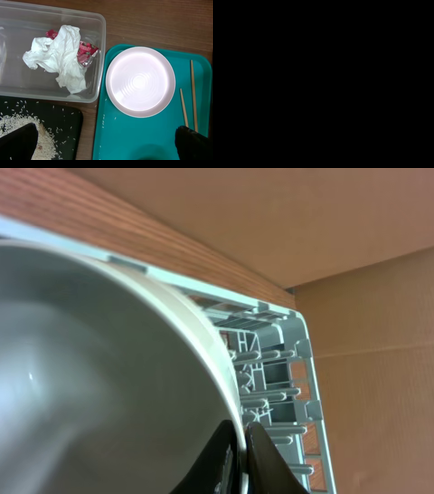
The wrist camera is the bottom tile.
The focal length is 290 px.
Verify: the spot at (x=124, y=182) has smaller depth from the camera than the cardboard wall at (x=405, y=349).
Yes

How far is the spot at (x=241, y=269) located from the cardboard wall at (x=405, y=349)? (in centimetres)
38.4 cm

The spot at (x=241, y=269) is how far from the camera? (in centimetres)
54.1 cm

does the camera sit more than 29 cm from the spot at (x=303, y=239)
Yes

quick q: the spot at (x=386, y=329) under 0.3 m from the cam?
No

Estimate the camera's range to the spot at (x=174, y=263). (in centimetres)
38.8 cm

